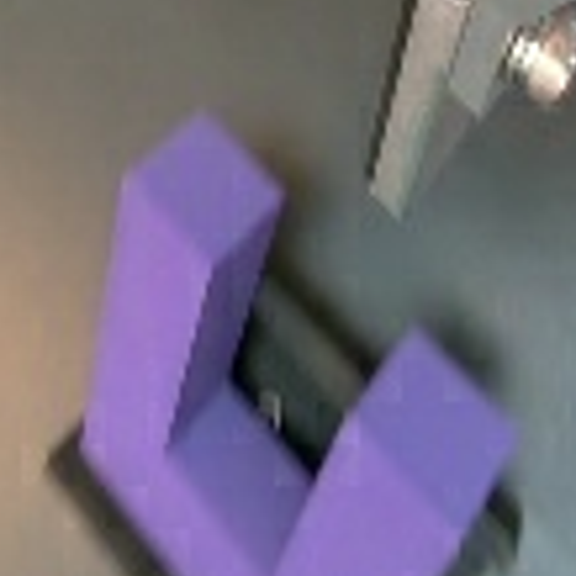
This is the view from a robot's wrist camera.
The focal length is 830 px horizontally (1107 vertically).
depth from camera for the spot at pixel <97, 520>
approximately 265 millimeters

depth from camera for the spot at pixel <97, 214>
approximately 308 millimeters

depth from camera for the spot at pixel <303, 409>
approximately 279 millimeters

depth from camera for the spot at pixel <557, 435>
approximately 266 millimeters

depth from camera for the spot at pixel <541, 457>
approximately 267 millimeters

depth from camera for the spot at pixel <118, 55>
approximately 306 millimeters

